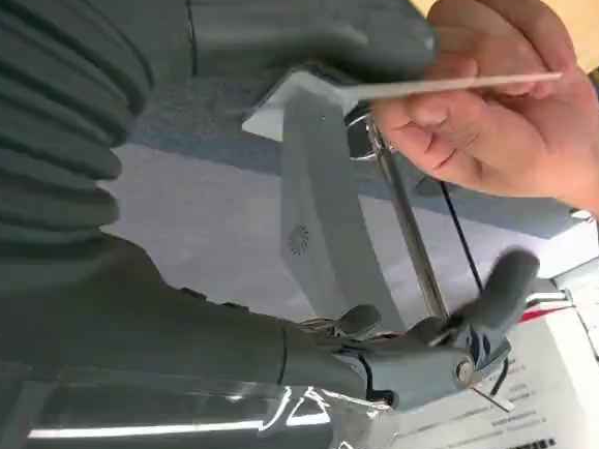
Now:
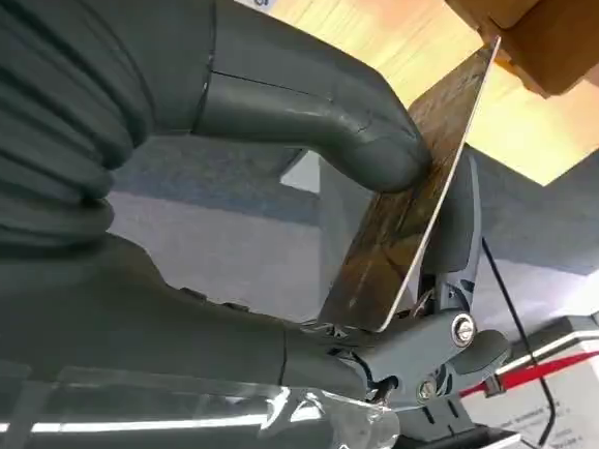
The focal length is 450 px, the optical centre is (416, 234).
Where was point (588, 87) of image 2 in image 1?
hidden
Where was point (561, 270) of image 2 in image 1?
[524, 232]
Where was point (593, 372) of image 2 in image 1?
[548, 331]
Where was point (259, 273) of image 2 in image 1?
[220, 223]
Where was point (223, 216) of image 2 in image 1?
[182, 161]
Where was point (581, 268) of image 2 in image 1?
[544, 231]
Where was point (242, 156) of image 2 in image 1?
[201, 98]
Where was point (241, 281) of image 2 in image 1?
[201, 230]
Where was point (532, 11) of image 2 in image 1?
out of view
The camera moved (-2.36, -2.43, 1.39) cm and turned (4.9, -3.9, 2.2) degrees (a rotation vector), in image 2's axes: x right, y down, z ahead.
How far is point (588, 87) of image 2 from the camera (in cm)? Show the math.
Match in image 1: hidden, so can't triangulate
Depth by eye ≈ 47.7 cm
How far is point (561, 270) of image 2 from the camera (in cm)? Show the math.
Match in image 1: (524, 232)
Lens distortion: small
Corrected for the turn = (524, 232) rotated by (-4.9, 3.9, -2.2) degrees = (558, 266)
Parallax in y = 266 − 270 = -4 px, too small to triangulate
Depth by eye ≈ 359.6 cm
